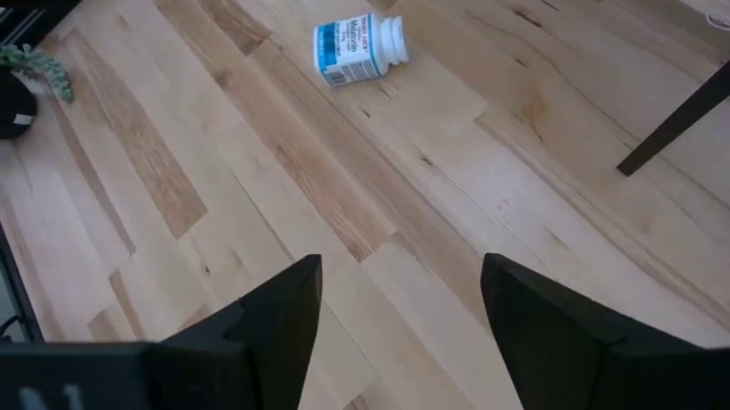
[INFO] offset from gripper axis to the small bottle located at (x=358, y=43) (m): left: 0.02, up: 0.08
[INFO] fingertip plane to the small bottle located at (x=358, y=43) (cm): 26
